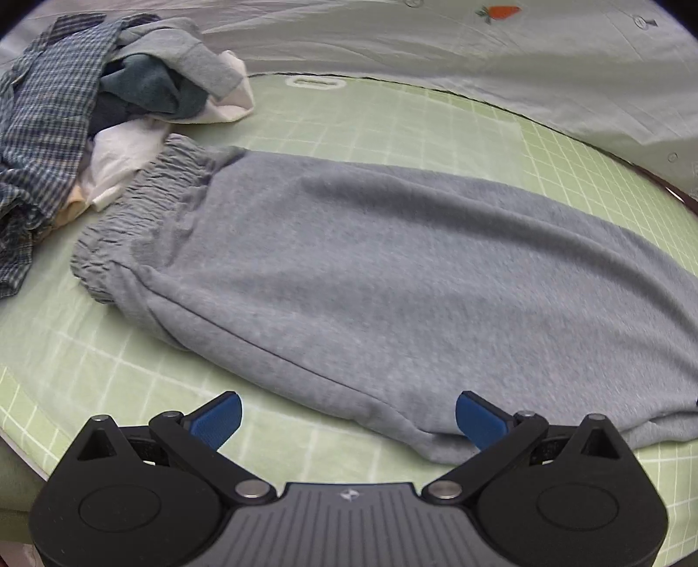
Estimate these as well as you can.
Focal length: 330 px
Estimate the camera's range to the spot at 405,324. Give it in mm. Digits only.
216
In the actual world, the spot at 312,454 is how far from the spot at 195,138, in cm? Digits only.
38.7
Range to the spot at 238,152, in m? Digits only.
0.287
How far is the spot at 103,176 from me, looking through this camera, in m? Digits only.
0.259
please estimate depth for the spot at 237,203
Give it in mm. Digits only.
264
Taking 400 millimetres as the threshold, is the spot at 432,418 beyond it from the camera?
No.
